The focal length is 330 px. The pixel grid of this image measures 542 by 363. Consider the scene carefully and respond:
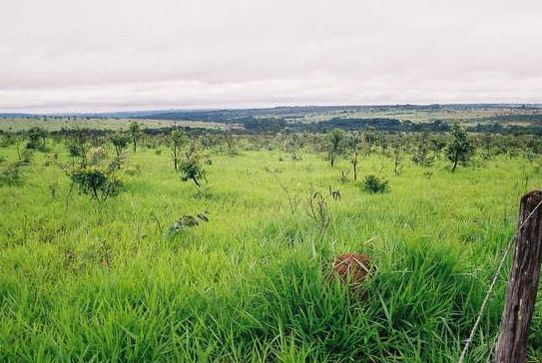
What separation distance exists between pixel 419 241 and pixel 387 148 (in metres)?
38.3

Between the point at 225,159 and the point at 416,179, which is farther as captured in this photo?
the point at 225,159

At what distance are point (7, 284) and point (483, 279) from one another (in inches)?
207

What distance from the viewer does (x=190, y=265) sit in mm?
4036

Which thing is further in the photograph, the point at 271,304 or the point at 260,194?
the point at 260,194

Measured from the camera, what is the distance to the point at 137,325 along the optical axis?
265 centimetres

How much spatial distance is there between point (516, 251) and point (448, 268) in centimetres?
178

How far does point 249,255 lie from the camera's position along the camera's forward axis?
4282 mm

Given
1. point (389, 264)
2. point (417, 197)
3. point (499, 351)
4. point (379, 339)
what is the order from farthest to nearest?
point (417, 197), point (389, 264), point (379, 339), point (499, 351)

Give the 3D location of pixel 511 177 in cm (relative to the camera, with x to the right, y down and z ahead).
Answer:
(1184, -21, 1558)

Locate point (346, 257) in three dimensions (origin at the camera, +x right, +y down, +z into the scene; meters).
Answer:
(0.77, 0.77, 3.25)

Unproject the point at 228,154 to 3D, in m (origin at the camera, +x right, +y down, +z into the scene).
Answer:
(-3.80, -2.42, 29.38)

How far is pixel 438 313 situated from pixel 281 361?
1.45 meters

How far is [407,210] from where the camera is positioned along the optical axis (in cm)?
791

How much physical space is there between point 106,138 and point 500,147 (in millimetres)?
40004

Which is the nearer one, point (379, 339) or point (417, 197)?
point (379, 339)

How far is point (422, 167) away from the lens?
20782mm

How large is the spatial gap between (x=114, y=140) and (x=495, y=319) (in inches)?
1000

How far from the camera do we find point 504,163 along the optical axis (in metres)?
23.9

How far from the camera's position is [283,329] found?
2.82m

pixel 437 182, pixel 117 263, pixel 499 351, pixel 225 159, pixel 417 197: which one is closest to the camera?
pixel 499 351

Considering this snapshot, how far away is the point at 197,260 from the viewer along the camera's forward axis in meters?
4.17

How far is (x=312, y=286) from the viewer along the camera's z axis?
2938 millimetres
